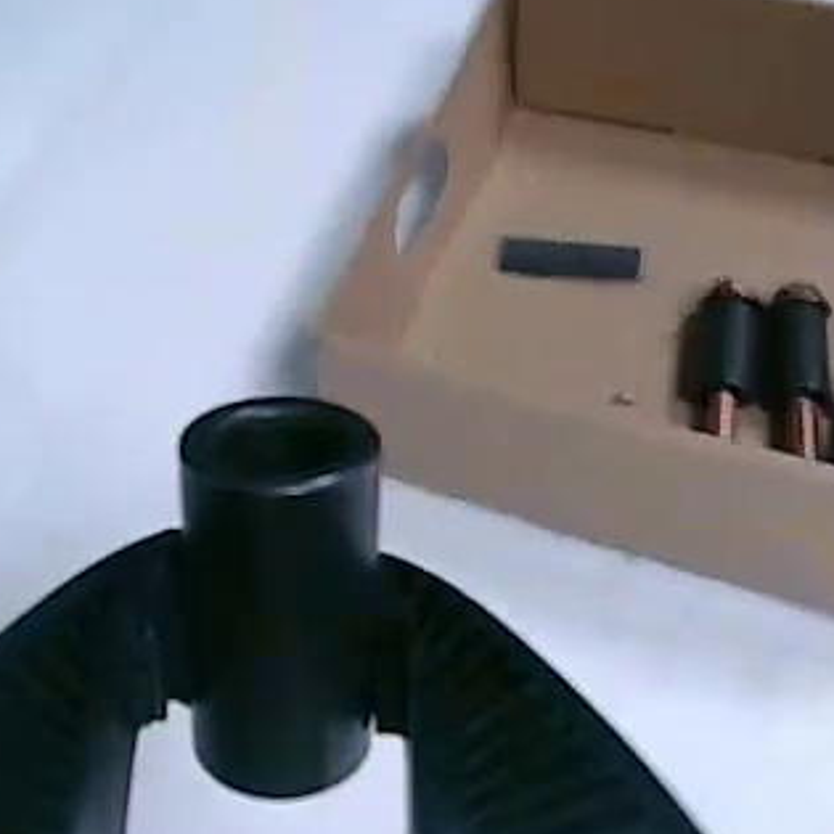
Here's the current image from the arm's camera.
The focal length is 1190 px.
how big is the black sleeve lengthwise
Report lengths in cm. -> 4.6
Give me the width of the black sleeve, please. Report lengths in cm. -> 2.4
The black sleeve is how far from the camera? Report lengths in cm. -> 12.7
